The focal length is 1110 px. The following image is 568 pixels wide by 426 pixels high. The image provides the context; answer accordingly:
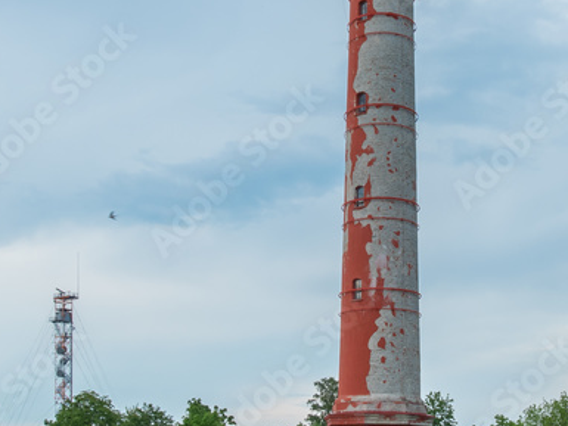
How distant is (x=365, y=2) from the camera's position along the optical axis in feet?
142

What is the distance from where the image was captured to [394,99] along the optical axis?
42041 mm

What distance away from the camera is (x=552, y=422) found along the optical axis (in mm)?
79478

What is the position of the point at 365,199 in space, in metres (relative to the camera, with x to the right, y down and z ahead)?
(3.07, -0.52, 41.76)

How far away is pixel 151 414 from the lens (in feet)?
209

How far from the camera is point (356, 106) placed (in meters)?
42.6

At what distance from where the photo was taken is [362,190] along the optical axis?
4190 centimetres

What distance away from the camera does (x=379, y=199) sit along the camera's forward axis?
4149cm

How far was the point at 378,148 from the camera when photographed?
137ft

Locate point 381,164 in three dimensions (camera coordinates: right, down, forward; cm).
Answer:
(368, -184, 4165)

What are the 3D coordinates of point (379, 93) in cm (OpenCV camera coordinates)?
(366, -456, 4207)

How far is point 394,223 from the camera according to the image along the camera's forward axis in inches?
1630
